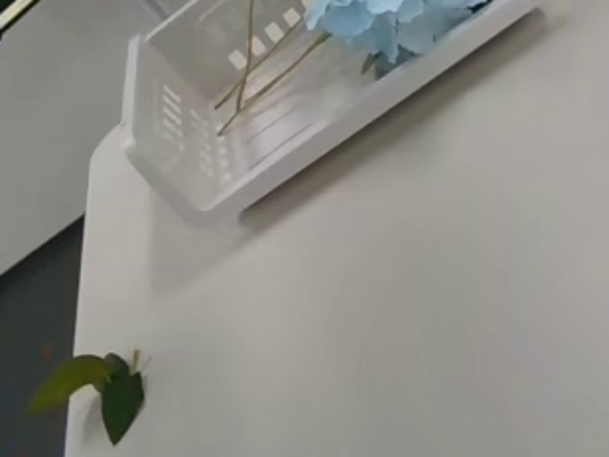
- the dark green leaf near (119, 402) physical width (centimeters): 3
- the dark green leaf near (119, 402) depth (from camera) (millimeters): 580
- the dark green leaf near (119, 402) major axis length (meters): 0.05
